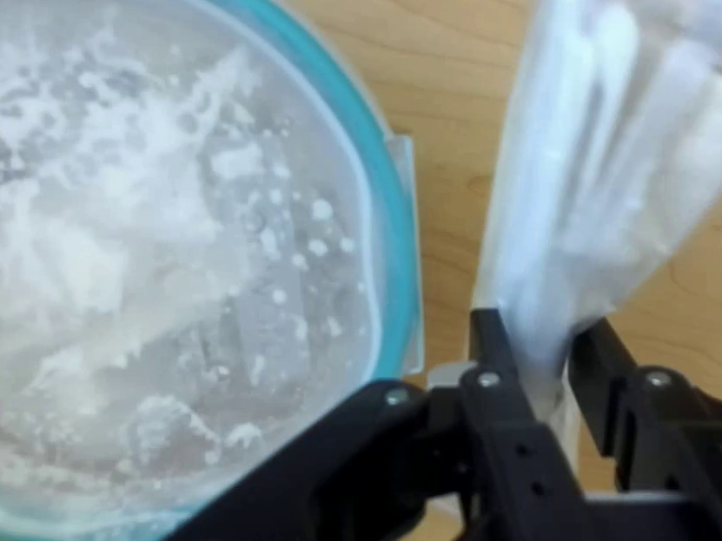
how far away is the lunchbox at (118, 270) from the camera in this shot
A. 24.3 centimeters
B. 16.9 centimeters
B
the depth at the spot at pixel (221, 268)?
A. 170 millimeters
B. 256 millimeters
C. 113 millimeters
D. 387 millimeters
A
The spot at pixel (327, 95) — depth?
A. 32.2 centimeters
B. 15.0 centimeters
B
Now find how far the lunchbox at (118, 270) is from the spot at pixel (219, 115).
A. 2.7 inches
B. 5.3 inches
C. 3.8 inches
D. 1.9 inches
D
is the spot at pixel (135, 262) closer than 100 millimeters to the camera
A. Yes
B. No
B
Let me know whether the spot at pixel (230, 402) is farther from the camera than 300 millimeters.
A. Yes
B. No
B
